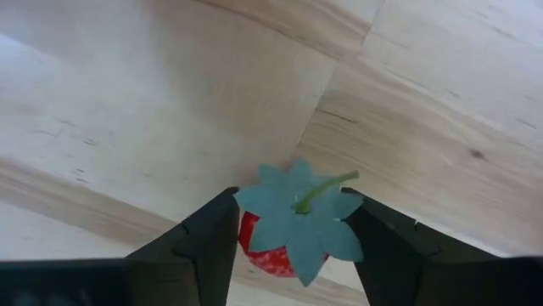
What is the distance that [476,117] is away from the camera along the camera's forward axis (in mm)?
106

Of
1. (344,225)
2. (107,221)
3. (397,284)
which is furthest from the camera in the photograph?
(107,221)

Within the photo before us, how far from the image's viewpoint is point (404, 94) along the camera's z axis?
10.3 cm

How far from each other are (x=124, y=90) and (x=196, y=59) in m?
0.029

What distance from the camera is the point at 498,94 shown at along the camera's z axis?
104 mm

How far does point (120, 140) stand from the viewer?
0.345 feet

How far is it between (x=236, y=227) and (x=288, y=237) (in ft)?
0.058

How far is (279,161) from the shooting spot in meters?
0.109

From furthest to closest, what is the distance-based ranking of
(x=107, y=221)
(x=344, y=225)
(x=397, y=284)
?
(x=107, y=221)
(x=344, y=225)
(x=397, y=284)

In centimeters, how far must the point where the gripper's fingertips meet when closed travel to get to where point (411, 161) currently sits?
4.8

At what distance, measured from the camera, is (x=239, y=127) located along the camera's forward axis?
10.5cm

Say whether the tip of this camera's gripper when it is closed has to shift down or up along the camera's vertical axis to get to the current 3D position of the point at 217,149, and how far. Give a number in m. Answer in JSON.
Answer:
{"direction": "up", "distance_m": 0.020}

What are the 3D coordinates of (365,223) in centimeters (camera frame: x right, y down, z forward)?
(3.0, 2.2, 8.6)

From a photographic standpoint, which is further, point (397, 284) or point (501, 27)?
point (501, 27)

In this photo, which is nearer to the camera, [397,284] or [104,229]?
[397,284]

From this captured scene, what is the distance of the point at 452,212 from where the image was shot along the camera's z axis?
11.7 cm

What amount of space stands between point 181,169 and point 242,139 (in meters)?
0.027

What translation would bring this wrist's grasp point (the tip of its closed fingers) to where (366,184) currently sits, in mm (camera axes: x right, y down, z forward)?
(29, -5, 4)

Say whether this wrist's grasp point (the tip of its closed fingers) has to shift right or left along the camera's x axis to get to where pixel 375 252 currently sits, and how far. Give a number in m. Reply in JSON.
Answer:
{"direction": "right", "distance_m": 0.020}

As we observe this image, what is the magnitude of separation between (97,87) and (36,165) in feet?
0.134

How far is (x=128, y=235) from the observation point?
0.116 metres

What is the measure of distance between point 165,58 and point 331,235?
0.275 ft

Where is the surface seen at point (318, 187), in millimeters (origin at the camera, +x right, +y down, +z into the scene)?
(18, 13, 100)

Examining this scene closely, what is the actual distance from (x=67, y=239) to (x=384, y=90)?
5.60 inches

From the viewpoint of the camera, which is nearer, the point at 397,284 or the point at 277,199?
the point at 397,284

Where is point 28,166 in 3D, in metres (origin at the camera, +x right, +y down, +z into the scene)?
(-0.094, 0.006, 0.107)

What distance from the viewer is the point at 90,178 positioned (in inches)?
4.29
